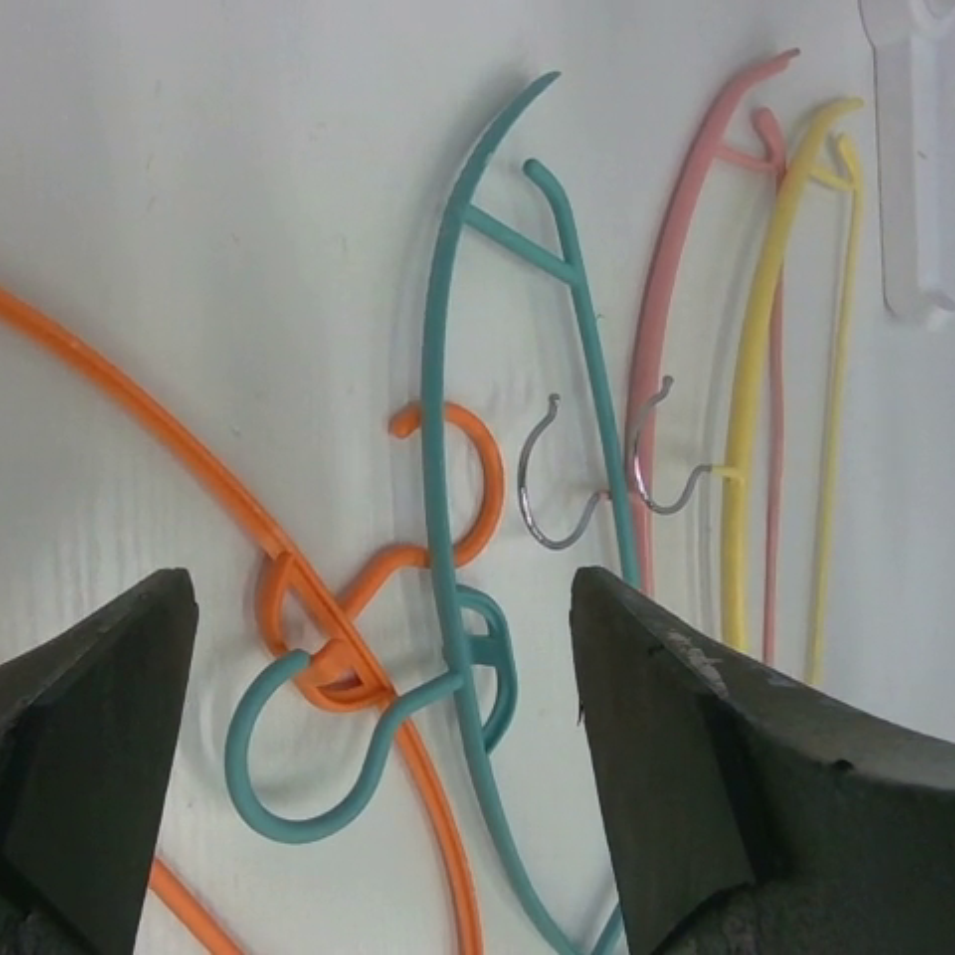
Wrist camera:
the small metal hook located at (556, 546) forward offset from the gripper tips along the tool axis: 11.2 cm
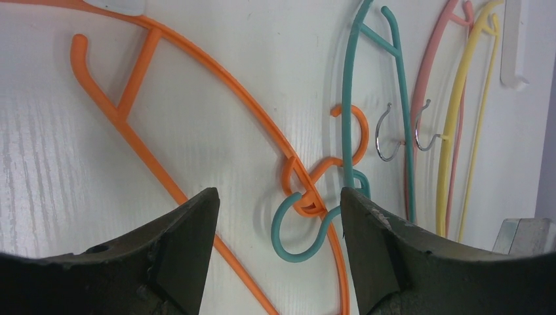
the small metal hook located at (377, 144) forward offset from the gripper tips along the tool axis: 11.6 cm
